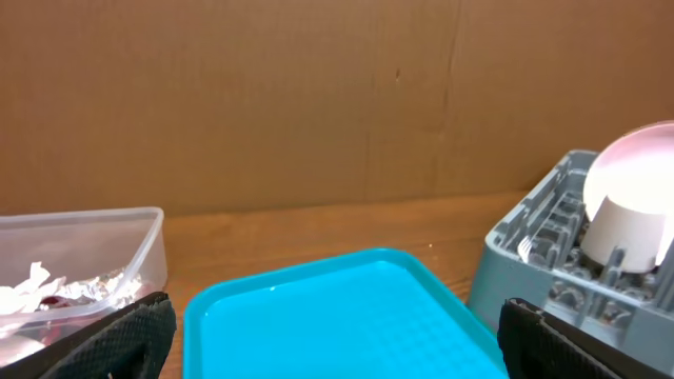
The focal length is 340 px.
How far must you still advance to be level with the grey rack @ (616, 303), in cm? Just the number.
14.9
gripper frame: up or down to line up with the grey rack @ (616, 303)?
down
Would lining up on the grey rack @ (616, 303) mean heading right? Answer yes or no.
yes
